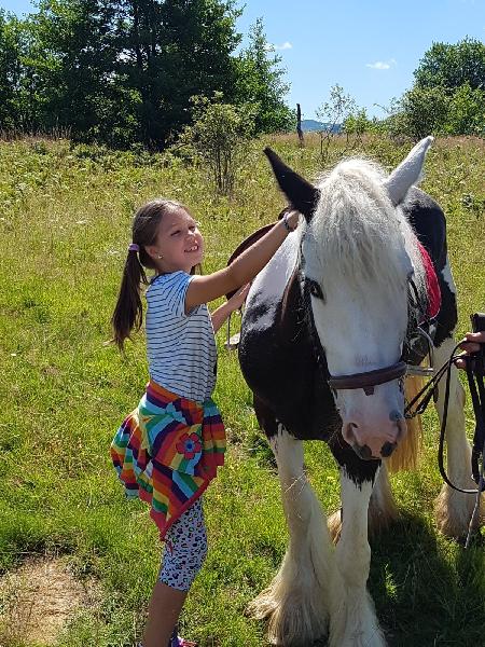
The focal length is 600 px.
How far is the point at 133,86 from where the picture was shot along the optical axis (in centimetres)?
2511

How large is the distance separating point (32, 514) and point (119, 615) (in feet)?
2.84

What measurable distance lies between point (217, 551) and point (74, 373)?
2.23 m

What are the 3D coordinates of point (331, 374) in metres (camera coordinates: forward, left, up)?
(1.72, -0.26, -0.15)

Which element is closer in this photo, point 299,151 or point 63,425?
point 63,425

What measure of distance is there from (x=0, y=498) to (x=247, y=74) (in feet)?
94.3

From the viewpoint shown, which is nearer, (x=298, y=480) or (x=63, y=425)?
(x=298, y=480)

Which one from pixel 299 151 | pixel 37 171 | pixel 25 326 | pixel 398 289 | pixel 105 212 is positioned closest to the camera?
pixel 398 289

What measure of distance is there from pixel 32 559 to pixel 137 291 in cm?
154

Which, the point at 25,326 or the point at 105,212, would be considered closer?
the point at 25,326

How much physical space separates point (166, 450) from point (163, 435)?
6 centimetres

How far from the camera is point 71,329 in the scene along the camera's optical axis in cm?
545

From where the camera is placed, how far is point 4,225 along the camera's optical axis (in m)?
8.15

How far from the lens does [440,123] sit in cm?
1666

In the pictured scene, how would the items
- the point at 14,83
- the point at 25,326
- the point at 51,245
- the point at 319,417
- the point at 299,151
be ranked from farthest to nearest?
the point at 14,83 > the point at 299,151 > the point at 51,245 > the point at 25,326 > the point at 319,417

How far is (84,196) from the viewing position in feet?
32.6

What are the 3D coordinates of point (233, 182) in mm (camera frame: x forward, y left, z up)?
(10578, 162, 2487)

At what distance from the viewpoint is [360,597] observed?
2424 mm

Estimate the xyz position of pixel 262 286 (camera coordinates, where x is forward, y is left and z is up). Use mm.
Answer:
(2590, -86, 161)

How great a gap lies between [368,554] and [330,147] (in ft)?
46.5

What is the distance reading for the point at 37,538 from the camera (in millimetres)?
3010

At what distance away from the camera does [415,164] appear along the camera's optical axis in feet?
6.27

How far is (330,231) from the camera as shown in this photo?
1.65m
